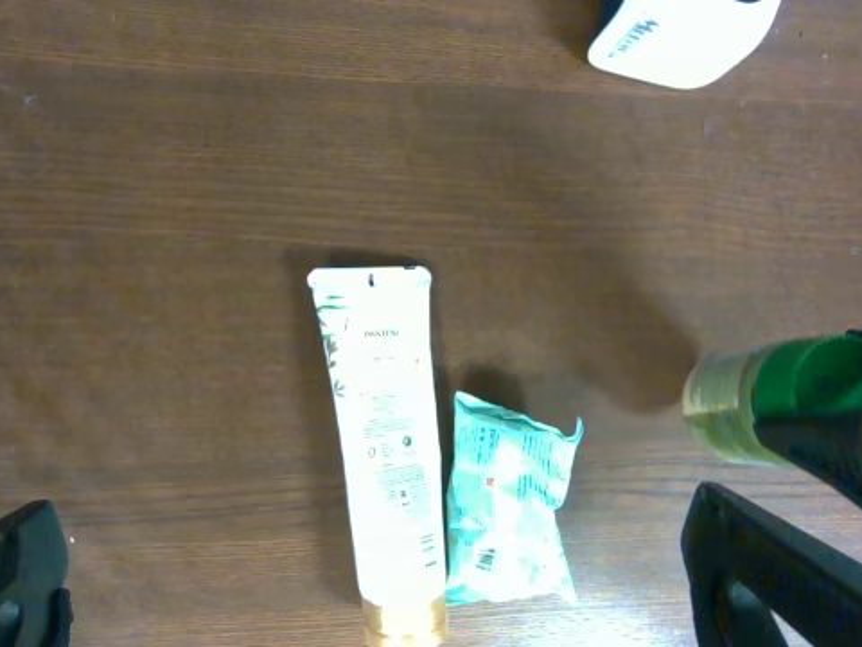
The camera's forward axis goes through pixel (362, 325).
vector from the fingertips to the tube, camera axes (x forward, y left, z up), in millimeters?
(245, -7, 48)
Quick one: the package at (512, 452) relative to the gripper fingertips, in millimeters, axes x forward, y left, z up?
(234, -86, -38)
